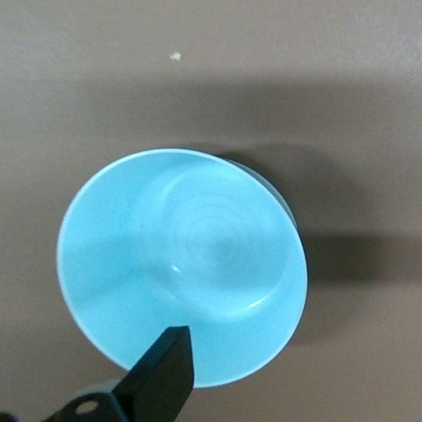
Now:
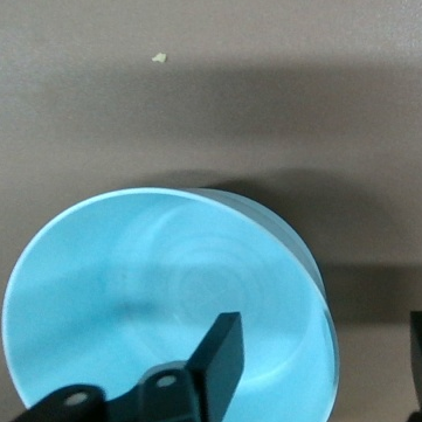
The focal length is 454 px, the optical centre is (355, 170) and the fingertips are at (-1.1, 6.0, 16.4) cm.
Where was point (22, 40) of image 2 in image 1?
[68, 38]
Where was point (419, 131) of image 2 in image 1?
[401, 130]
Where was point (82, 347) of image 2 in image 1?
[119, 292]
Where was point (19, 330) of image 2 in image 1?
[72, 279]
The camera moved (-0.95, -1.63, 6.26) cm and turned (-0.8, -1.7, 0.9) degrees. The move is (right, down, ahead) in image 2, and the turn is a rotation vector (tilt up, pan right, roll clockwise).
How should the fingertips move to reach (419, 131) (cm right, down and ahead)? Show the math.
Same point in image 1: (401, 130)
Lens distortion: small
Without the rotation = (401, 130) rotated by (0.8, 1.7, -0.9) degrees = (414, 123)
Parallax in y = 123 - 131 = -8 px, too small to triangulate
Depth ≈ 18.2 cm
Right of the camera = (x - centre x) · depth / focal length = (419 - 355) · 18.2 / 454 = 2.6 cm
Down from the camera = (y - centre y) · depth / focal length = (131 - 170) · 18.2 / 454 = -1.6 cm
Offset = (right, down, depth) - fingertips = (2.6, -1.6, 18.2) - (-1.1, 6.0, 16.4) = (3.7, -7.6, 1.8) cm
Is that point where the fingertips would close? no
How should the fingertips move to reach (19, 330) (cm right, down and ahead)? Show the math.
Same point in image 1: (72, 279)
Lens distortion: small
Without the rotation = (72, 279) rotated by (0.8, 1.7, -0.9) degrees = (93, 275)
Parallax in x = 93 - 19 = 74 px
Pixels from centre = 93 - 355 = -262 px
Depth = (focal length · move right - pixels from centre · move ahead) / parallax = (454 · (-0.95) - (-262) · 6.26) / 74 = (-431.3 - (-1640.12)) / 74 = 1208.82 / 74 = 16.3 cm
Right of the camera ≈ -12.2 cm
Down from the camera ≈ 5.9 cm
Offset = (right, down, depth) - fingertips = (-12.2, 5.9, 16.3) - (-1.1, 6.0, 16.4) = (-11.1, -0.1, -0.1) cm
Is that point where the fingertips would close? no
